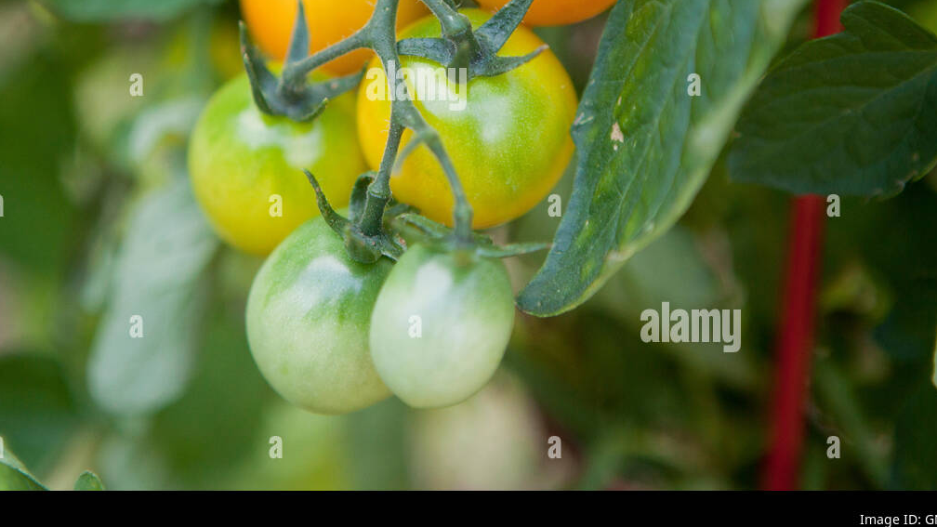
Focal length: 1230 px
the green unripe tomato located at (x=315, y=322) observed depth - 15.5cm.
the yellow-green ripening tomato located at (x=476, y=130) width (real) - 2.8cm.
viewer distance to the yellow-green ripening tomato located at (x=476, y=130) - 15.7cm.
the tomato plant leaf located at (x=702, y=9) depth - 14.8cm.
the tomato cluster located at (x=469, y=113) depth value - 15.7cm.
